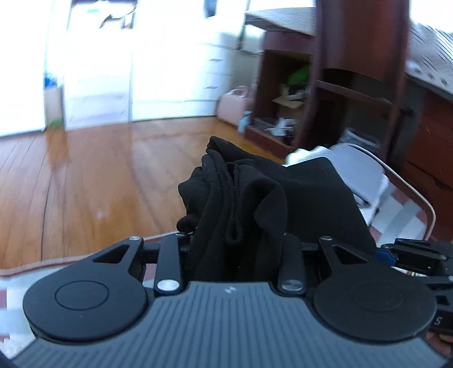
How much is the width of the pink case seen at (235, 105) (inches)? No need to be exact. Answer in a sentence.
The real width of the pink case seen at (235, 105) is roughly 12 inches.
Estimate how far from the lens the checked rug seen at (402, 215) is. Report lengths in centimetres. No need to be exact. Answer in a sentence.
The camera sees the checked rug seen at (402, 215) at a depth of 53 centimetres.
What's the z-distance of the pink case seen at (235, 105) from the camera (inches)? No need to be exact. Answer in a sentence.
The pink case seen at (235, 105) sits 53 inches from the camera.
